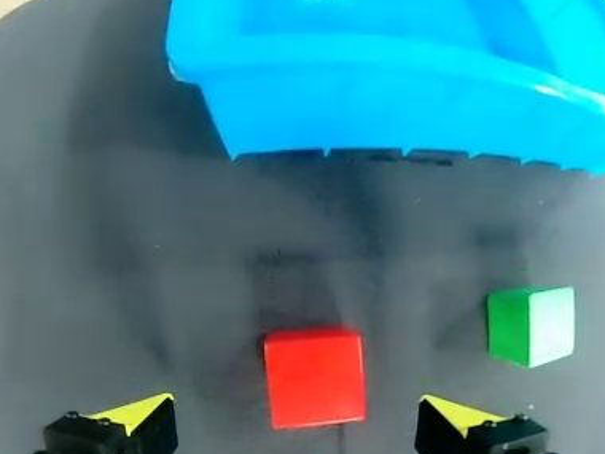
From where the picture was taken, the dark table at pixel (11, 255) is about 12 cm away.
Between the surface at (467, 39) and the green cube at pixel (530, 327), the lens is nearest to the green cube at pixel (530, 327).
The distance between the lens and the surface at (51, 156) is 13 cm.
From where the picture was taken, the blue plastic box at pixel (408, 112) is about 10 cm away.
